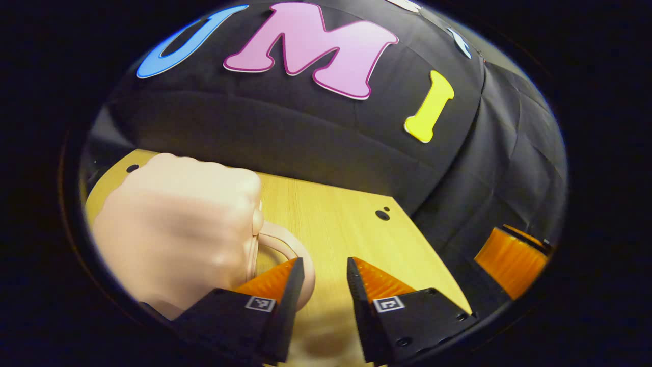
Tell me the distance between the wooden table seen at x=346, y=214 and the point at x=303, y=72. Measure in meters. -> roughly 0.413m
How far is the point at x=251, y=147 from me, looking through this camera, in meters? -> roughly 0.403m
Who's closer to the camera, the wooden table seen at x=346, y=214 or the point at x=296, y=264? -> the point at x=296, y=264
Depth estimate for the point at x=345, y=245, please. Measure in meters. -> roughly 0.334m
If I'm looking through this camera, how far away is the point at x=347, y=136, in meters? -> roughly 0.430m
